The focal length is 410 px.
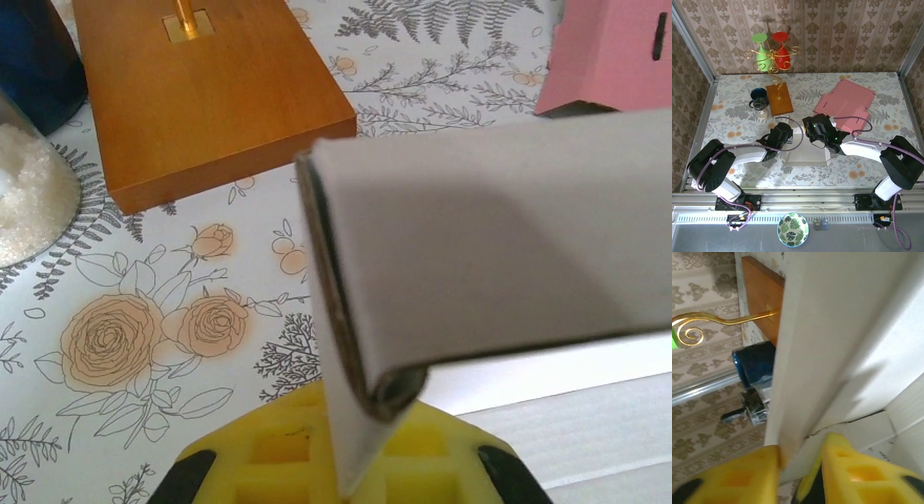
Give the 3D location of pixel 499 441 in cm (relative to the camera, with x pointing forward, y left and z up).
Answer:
(6.5, -2.6, -3.0)

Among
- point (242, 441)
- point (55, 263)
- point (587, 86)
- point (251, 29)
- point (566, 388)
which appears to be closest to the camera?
point (242, 441)

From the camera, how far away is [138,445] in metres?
0.145

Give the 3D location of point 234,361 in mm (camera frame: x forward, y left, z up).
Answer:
(160, 41, -43)

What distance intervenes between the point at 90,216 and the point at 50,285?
36mm

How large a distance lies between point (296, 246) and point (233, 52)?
120 millimetres

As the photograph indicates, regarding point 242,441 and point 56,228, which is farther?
point 56,228

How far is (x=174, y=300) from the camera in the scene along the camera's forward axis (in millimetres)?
172

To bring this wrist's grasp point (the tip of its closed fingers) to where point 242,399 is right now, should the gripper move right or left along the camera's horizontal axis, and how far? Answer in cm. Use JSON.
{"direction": "left", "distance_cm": 3.9}

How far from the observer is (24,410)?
151 mm

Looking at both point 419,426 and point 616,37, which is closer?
point 419,426

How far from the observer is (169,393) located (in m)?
0.154

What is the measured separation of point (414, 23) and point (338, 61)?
0.063 m

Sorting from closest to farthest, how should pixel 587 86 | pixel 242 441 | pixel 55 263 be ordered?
pixel 242 441, pixel 55 263, pixel 587 86

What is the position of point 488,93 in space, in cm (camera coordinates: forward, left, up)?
(23.4, -8.6, 9.1)

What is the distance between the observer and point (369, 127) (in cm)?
22.1

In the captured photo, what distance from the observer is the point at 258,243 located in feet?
0.610

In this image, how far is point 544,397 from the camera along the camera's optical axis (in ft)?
0.511

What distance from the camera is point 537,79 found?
0.790 ft

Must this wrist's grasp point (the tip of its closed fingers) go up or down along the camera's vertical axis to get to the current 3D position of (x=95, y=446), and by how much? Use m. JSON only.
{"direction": "down", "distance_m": 0.035}

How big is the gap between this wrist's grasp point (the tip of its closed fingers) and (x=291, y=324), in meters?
0.077

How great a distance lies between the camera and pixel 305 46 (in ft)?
0.741

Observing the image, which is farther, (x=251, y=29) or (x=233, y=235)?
(x=251, y=29)

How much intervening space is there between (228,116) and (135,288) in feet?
0.300

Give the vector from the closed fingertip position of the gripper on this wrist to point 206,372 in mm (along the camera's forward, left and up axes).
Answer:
(65, 54, -12)

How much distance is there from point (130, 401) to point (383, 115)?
181 mm

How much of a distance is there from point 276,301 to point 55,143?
0.497 ft
